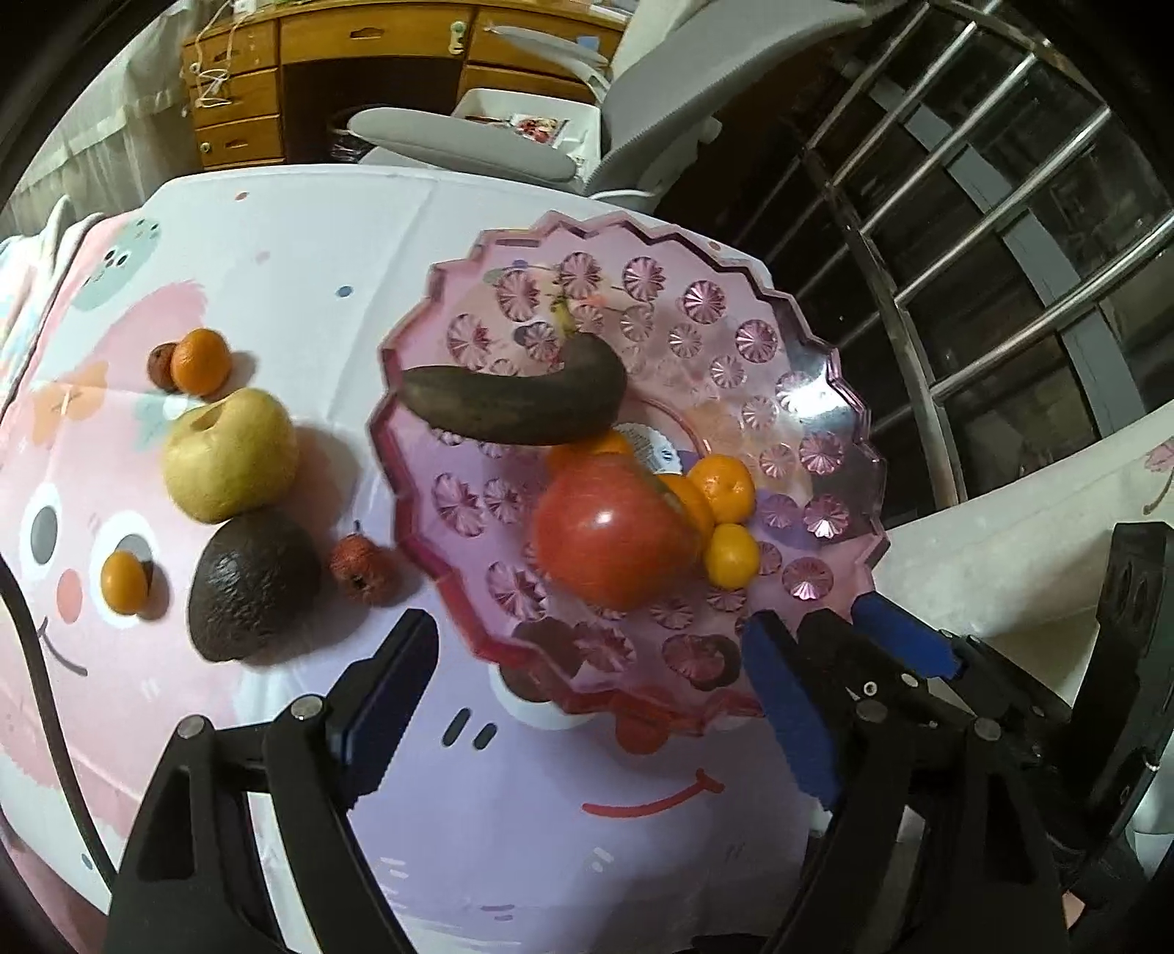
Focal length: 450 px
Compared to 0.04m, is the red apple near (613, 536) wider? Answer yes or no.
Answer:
yes
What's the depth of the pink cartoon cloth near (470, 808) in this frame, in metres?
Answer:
0.180m
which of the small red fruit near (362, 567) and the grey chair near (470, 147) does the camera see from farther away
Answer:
the grey chair
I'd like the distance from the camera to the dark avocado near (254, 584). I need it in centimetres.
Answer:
14.3cm
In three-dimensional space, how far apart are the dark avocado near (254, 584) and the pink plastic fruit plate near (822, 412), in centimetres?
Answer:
32.0cm
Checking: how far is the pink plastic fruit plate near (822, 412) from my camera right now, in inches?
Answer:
10.2in
